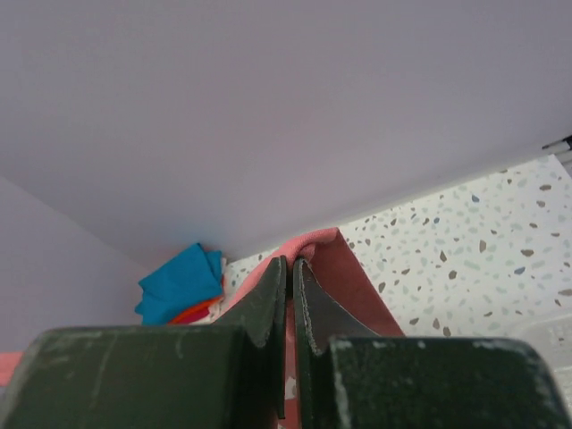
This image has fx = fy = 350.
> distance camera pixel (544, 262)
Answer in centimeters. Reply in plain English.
Pixel (544, 262) appears at a camera distance of 59.9cm.
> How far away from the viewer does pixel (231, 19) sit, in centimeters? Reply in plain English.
The z-distance from the camera to pixel (231, 19) is 55.5cm.
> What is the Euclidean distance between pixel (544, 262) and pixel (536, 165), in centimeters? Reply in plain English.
Straight-line distance, pixel (544, 262) to pixel (536, 165): 22.2cm.
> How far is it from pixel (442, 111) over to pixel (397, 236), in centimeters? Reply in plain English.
The distance separating pixel (442, 111) and pixel (397, 236) is roughly 27.6cm.
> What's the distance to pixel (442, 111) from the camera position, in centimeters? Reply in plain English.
The distance from the camera to pixel (442, 111) comes out to 67.6cm.
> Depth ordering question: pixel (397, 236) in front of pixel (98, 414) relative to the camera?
Nope
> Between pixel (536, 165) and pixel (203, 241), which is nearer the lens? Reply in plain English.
Looking at pixel (203, 241) and pixel (536, 165), the camera sits closer to pixel (536, 165).
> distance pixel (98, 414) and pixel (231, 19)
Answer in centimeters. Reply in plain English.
Measured point to point, pixel (98, 414) and pixel (231, 19) are 62.9cm apart.
